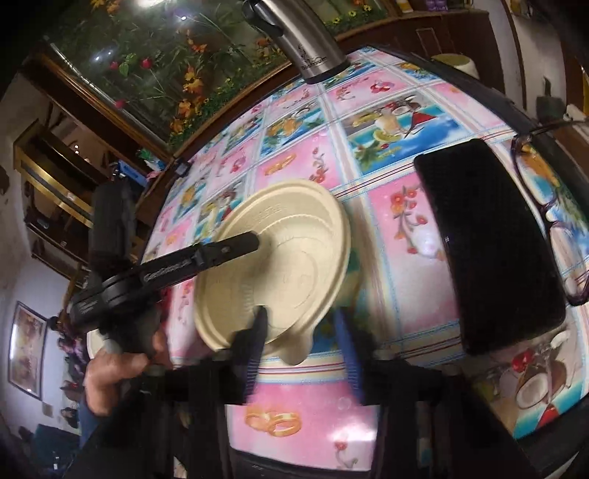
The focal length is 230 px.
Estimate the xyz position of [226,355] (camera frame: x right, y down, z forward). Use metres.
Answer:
(-0.029, 0.040, 0.079)

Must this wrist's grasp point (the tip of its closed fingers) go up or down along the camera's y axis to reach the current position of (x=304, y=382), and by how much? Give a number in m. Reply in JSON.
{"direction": "down", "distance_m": 0.055}

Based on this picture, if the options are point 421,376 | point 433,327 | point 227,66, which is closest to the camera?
point 421,376

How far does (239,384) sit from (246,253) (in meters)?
0.14

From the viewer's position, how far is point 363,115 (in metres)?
0.25

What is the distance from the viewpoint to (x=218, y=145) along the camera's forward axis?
0.58 metres

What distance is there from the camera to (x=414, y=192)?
0.17 metres

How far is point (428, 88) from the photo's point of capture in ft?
0.69

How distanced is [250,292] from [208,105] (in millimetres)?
1467

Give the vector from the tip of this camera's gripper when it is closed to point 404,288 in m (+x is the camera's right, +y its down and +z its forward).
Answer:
(0.068, -0.014, 0.009)

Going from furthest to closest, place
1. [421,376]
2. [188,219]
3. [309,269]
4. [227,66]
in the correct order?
[227,66], [188,219], [309,269], [421,376]

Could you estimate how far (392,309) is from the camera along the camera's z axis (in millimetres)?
137

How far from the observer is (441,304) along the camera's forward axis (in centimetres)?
11.9

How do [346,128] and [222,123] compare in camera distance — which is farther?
[222,123]

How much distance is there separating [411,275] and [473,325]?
5.7cm

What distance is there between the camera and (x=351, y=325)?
103mm

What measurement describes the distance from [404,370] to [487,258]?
94mm

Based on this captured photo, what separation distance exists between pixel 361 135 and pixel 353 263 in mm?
168

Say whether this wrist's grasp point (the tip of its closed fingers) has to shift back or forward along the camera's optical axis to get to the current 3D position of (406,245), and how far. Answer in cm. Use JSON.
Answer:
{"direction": "forward", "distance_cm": 2.2}

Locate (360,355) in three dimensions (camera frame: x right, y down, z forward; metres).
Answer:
(0.023, 0.040, 0.080)

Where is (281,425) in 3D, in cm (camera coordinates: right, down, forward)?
(-1.4, 12.7, 13.1)

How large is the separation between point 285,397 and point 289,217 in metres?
0.15

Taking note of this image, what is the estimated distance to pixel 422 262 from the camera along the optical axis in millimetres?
138

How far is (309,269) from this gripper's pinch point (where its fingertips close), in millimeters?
61

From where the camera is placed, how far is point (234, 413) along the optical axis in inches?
6.14

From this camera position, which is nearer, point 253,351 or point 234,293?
point 253,351

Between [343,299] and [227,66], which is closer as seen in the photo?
[343,299]
